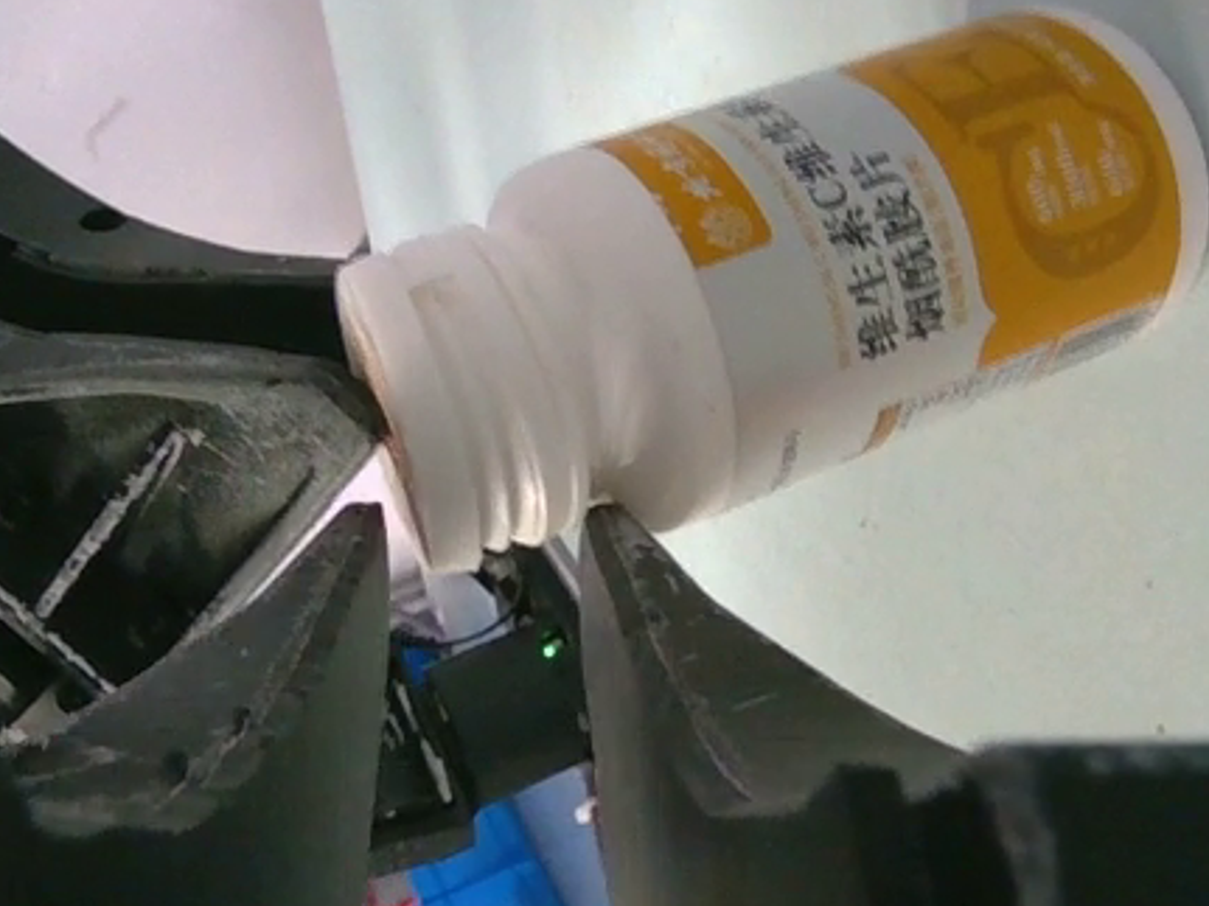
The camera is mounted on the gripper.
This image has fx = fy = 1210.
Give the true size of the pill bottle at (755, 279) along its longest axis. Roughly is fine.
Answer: 0.11 metres
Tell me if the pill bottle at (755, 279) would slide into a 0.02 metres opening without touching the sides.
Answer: no
